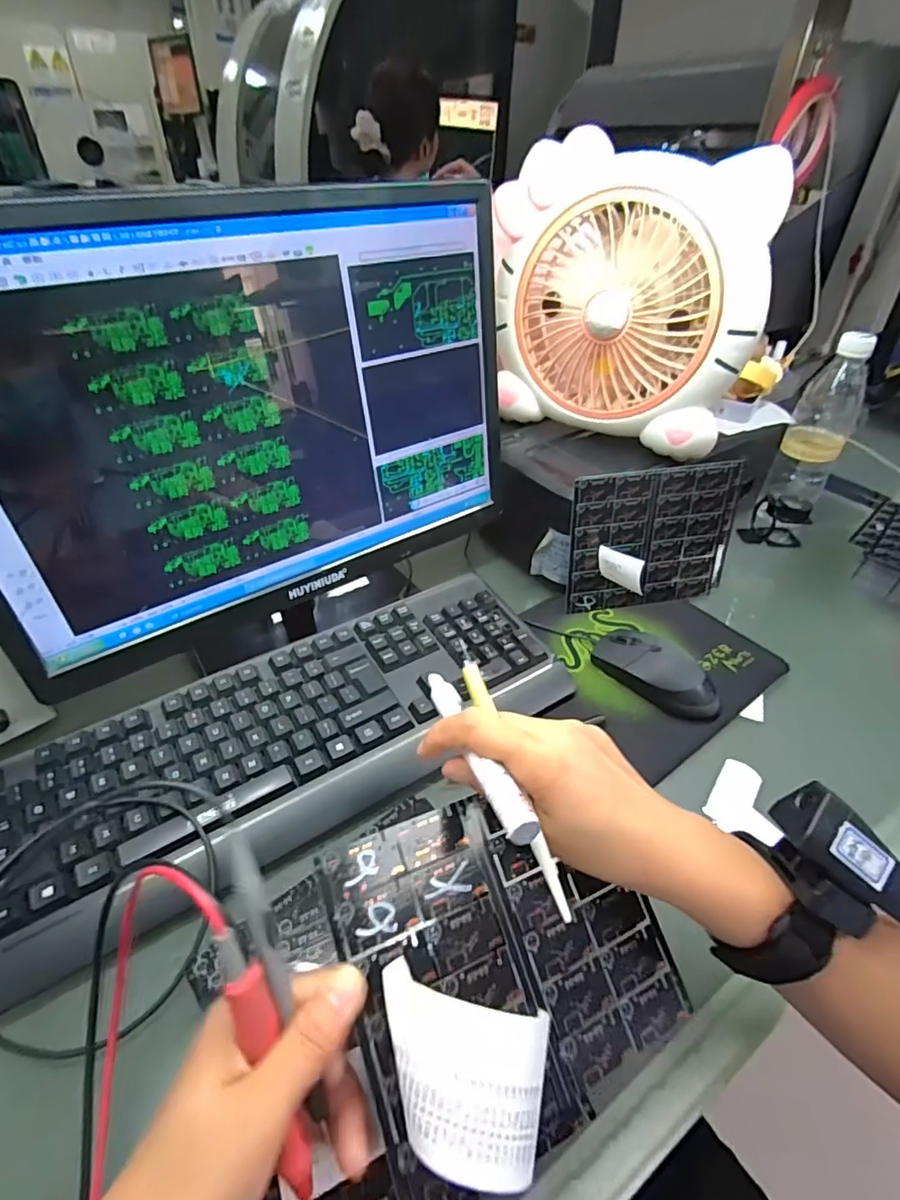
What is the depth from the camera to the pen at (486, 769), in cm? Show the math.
Opposite edges: (436, 674), (532, 844)
Physical span parallel to the image plane ≈ 10.6 cm
Span in the image = sqrt((532 - 436)^2 + (844 - 674)^2) = 195 px
Focal length ≈ 560 px
Distance = focal length * physical span / span in the image = 560 * 10.6 / 195 = 30.4 cm
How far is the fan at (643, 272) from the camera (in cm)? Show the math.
Opposite edges: (661, 150), (661, 456)
Physical span parallel to the image plane ≈ 30.9 cm
Span in the image = 456 - 150 = 306 px
Distance = focal length * physical span / span in the image = 560 * 30.9 / 306 = 56.5 cm
